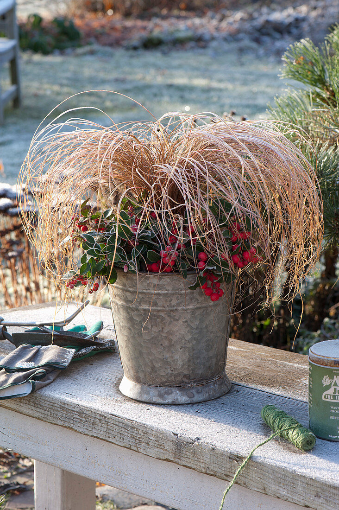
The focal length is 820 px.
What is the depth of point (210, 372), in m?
1.31
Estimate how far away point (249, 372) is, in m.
1.42
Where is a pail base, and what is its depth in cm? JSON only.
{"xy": [176, 392], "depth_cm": 128.9}
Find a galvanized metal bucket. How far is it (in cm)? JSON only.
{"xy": [171, 338], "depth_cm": 126.3}
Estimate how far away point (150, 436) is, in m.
1.21
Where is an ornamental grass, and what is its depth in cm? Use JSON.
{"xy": [178, 189], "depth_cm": 128.4}
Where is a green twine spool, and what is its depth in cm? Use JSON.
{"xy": [288, 428], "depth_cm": 116.6}
